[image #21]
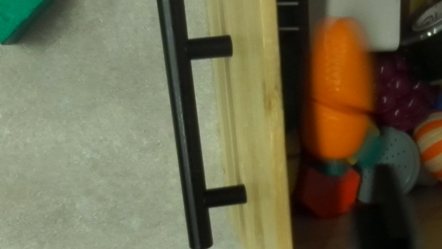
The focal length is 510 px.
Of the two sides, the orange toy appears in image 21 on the right.
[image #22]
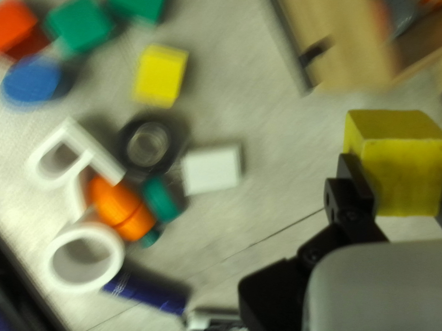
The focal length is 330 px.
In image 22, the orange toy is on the left.
